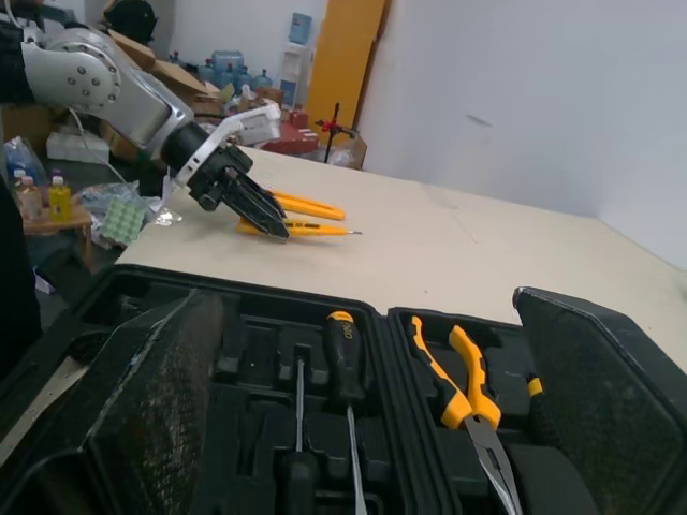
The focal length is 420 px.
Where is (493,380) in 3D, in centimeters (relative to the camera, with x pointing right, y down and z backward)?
(9.6, 8.0, -27.0)

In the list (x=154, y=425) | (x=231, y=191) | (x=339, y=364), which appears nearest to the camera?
(x=154, y=425)

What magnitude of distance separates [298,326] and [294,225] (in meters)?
0.160

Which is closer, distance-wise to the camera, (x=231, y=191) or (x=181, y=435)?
(x=181, y=435)

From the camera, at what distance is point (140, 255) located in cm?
34.8

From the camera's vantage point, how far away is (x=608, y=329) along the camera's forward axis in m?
0.069

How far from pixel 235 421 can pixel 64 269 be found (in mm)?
144

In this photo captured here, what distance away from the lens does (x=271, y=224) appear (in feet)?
1.365

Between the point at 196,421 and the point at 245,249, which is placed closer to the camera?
the point at 196,421

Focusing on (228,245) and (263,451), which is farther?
(228,245)

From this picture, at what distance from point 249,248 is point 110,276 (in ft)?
0.473

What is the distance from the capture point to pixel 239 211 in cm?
40.9

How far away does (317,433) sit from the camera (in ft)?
0.684

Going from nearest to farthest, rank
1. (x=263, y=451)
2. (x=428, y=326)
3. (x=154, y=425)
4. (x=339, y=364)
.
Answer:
(x=154, y=425), (x=263, y=451), (x=339, y=364), (x=428, y=326)

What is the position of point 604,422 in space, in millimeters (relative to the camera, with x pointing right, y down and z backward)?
(42, 27, -67)

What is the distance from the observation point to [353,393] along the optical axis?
23.4cm

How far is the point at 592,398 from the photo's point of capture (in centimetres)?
7.0

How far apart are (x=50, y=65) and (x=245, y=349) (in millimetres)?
273

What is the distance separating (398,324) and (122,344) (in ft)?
0.794

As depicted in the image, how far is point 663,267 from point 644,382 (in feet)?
2.512

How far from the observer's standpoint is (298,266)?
1.298 feet

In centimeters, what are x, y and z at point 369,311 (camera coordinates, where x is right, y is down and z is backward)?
(1.8, 4.0, -30.4)

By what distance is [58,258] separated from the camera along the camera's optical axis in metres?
0.253
